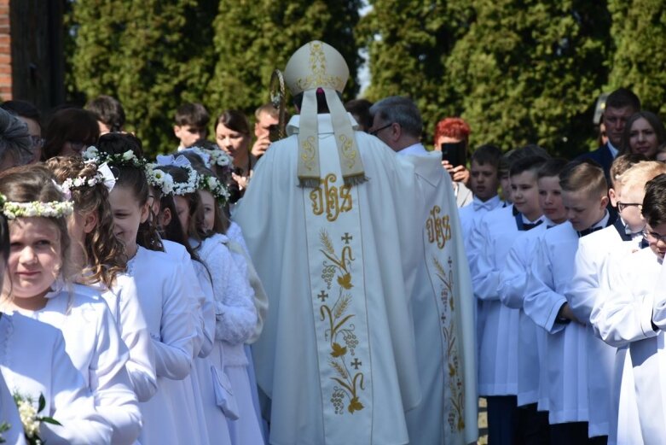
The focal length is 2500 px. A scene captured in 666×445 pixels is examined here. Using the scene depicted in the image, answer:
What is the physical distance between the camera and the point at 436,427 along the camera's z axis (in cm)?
1573

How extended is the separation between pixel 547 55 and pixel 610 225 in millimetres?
24688

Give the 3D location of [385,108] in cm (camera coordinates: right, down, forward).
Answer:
(34, -75, 1653)

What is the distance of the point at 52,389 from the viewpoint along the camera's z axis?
7.00 metres

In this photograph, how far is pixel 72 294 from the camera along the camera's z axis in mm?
7723

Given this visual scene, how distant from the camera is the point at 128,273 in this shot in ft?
29.9

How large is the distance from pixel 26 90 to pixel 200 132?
3.09 m

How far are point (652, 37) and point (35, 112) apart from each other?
22.6 m

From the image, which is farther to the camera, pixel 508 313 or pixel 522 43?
pixel 522 43

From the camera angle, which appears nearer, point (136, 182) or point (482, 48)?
point (136, 182)

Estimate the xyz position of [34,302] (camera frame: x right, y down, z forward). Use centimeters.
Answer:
(-91, 25, 767)

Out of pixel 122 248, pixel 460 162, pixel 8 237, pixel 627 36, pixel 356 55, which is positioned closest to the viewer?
pixel 8 237

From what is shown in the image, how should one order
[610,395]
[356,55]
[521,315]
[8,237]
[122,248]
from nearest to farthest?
[8,237] < [122,248] < [610,395] < [521,315] < [356,55]

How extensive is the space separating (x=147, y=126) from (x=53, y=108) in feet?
89.4

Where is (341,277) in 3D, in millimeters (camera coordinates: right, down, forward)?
(50, 321, 14727)

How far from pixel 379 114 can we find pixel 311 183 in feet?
6.37

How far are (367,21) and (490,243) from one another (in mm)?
24178

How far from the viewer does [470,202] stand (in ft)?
71.3

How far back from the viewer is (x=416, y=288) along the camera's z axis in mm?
15805

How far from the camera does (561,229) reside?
48.8 feet

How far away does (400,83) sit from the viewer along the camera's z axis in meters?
41.1

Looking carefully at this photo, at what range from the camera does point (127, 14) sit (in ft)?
147

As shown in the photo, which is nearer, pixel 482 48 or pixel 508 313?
pixel 508 313
